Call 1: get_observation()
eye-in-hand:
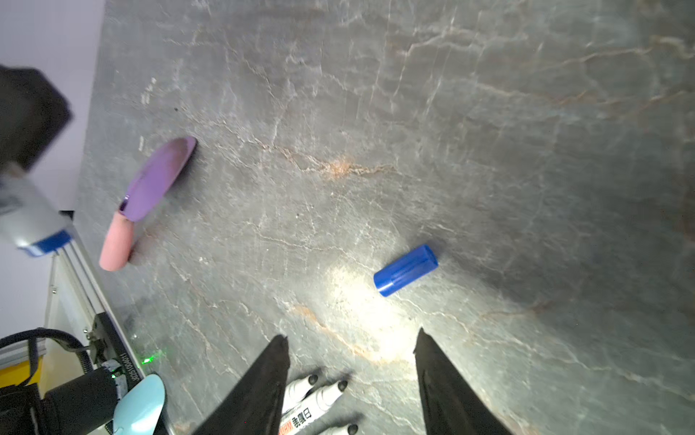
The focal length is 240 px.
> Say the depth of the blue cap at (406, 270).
5.1 inches, roughly.
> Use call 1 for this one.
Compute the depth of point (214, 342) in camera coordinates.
It's about 9.2 inches away.
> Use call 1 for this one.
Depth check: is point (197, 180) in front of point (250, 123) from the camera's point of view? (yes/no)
no
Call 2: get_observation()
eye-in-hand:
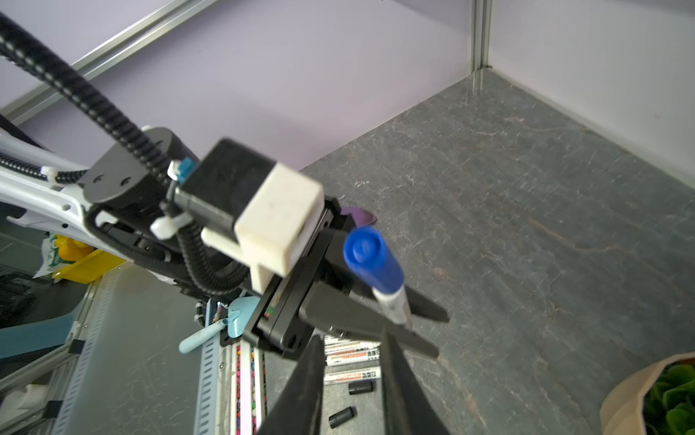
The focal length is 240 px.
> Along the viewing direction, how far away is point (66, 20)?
About 15.9 inches from the camera.
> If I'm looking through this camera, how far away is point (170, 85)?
Looks like 20.1 inches.
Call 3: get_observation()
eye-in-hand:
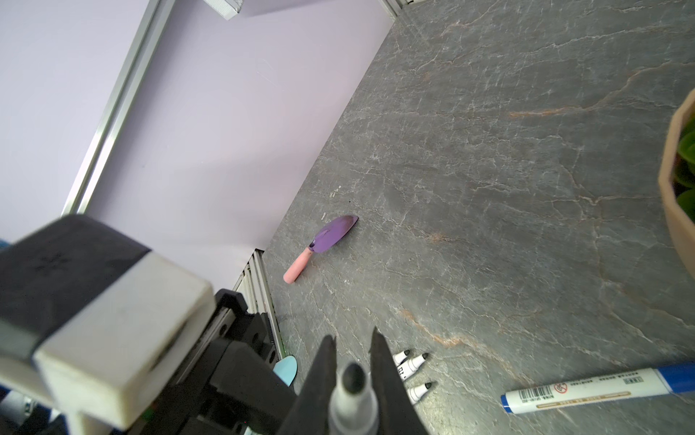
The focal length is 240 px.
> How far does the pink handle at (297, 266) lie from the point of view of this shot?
19.5 inches.
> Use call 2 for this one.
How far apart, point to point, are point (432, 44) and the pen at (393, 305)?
Just about 26.6 inches.
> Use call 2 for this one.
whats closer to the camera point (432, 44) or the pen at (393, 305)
Pretty sure it's the pen at (393, 305).
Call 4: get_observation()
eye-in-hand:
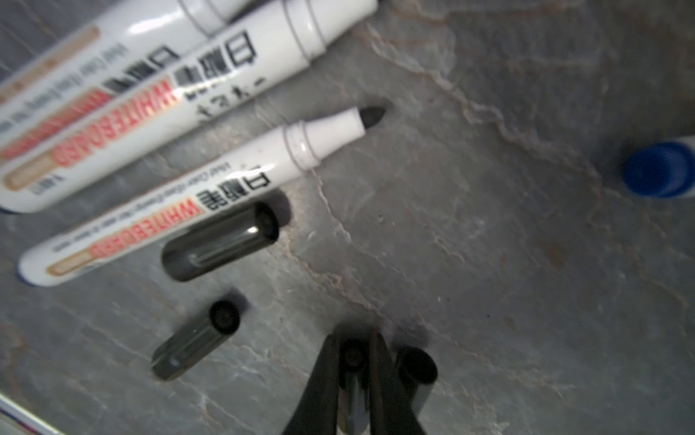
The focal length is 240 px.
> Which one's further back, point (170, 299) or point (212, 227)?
I think point (170, 299).
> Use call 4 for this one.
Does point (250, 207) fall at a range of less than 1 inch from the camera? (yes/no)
no
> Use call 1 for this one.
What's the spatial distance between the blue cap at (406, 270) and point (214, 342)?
Straight line: 8.3 inches.
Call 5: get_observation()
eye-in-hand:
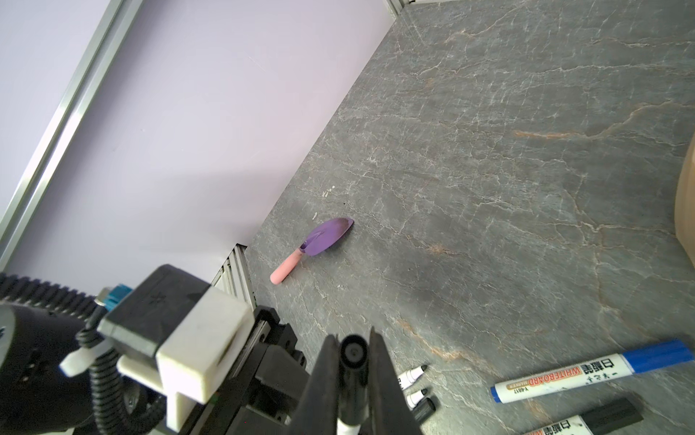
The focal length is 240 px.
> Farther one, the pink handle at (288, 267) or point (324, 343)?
The pink handle at (288, 267), it's more distant.
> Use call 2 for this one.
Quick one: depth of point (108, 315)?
About 25.1 inches.
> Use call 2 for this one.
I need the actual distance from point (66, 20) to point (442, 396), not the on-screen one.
Somewhere around 31.2 inches.
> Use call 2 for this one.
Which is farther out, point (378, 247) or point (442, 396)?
The farther one is point (442, 396).
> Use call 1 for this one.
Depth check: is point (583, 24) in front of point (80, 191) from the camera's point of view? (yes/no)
yes
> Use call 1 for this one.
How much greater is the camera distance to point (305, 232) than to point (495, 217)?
It's 2.2 inches farther away.
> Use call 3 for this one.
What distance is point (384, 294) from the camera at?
Looks like 13.6 inches.
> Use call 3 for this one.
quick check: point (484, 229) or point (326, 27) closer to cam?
Point (484, 229), I think.
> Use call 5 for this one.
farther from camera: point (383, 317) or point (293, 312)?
Point (293, 312), it's more distant.
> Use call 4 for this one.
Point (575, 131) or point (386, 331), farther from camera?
That's point (386, 331).
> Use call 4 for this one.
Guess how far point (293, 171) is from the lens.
2.5 inches from the camera.
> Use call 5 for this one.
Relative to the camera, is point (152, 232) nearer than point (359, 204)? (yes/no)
no
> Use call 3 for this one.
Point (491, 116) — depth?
Close to 12.5 inches.
